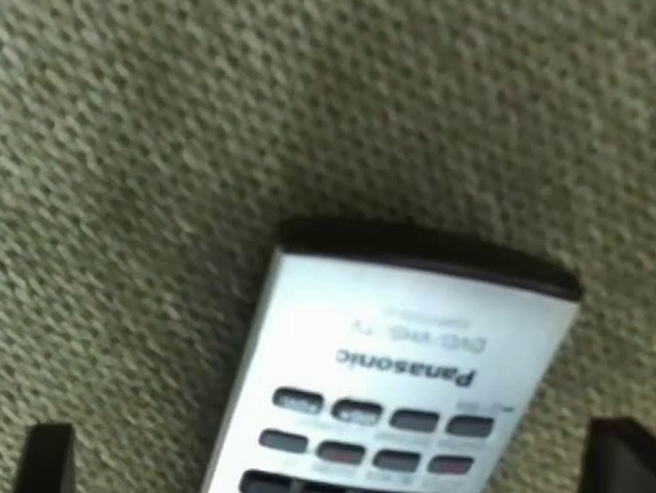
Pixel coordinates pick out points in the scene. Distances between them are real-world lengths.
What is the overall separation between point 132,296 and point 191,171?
26mm

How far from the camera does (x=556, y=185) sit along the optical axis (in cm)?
17.8

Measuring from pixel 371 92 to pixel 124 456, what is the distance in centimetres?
8.4

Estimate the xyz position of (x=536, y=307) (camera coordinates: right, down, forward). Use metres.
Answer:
(0.032, 0.010, 0.157)

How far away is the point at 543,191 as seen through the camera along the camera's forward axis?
0.178 m

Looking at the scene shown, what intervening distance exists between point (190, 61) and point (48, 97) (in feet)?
0.078

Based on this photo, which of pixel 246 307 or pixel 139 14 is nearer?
pixel 139 14

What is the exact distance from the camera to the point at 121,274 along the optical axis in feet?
0.545

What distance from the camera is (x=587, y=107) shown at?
0.173 metres

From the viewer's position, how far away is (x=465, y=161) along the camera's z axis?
17.2cm

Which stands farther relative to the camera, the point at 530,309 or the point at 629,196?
the point at 629,196

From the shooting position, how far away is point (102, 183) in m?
0.159

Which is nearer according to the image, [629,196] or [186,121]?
[186,121]

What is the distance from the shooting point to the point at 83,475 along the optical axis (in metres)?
0.182

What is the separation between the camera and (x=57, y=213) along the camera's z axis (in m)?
0.159

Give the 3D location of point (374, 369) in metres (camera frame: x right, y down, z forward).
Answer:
(0.007, 0.020, 0.158)

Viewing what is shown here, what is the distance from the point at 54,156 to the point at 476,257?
71 mm

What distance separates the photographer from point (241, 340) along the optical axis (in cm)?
17.7

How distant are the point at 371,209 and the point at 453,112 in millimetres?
21

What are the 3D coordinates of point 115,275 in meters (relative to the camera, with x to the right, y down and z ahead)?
(-0.038, 0.005, 0.166)

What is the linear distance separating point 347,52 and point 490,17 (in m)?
0.023
